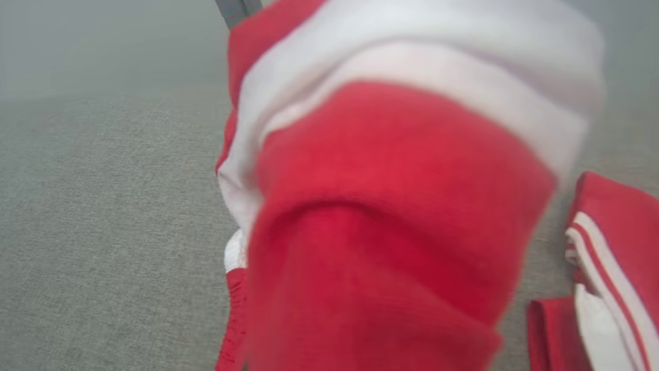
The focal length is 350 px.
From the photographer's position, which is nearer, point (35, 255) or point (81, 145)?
point (35, 255)

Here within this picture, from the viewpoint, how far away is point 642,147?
22.9cm

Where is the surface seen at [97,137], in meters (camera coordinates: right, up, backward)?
(-0.241, 0.049, -0.363)

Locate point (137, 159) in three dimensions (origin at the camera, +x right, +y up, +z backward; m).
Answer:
(-0.175, 0.023, -0.320)

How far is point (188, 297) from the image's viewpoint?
0.696 ft

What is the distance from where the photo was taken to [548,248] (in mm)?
191

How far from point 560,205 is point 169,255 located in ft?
0.822

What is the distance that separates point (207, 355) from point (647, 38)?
0.575 meters

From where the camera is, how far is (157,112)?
369mm

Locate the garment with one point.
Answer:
(396,210)

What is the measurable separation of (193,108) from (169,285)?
7.61 inches

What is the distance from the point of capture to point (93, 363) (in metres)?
0.197

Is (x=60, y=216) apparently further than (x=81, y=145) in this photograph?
No

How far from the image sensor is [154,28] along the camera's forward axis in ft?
2.059

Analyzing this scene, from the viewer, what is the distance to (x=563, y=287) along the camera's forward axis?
0.177 meters

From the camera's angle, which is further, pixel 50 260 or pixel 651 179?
pixel 50 260

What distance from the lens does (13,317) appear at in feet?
0.757
